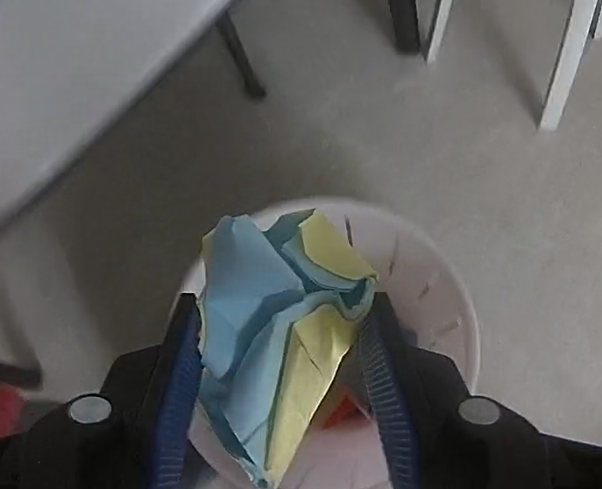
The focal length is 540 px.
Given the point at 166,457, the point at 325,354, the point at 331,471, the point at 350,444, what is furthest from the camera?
the point at 350,444

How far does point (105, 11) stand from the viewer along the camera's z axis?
26.7 cm

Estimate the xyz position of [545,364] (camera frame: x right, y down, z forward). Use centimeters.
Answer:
(42.7, 21.9, 86.8)

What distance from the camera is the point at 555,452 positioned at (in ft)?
0.251

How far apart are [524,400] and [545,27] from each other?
30.08 inches

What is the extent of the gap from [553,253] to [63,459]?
97.5cm

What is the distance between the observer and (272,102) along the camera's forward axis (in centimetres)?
107.6

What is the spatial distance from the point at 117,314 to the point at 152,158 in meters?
0.331

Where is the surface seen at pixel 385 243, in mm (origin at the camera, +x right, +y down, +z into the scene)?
(77, -1, 491)

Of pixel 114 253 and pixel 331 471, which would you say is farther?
pixel 114 253

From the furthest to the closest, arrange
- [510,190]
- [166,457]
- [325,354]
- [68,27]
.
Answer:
1. [510,190]
2. [68,27]
3. [325,354]
4. [166,457]

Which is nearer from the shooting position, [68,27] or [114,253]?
[68,27]

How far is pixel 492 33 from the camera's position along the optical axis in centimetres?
103.7

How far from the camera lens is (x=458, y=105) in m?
1.010

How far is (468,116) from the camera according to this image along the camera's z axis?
1.002m

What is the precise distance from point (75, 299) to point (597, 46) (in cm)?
122.8

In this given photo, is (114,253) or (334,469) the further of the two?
(114,253)

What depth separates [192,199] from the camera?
105.3 cm

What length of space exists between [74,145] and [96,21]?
7.7cm

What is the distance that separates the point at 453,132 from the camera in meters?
0.998

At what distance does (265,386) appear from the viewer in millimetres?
137

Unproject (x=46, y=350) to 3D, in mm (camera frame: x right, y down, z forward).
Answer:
(-523, 235, 1028)

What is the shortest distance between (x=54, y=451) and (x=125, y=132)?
44.61 inches
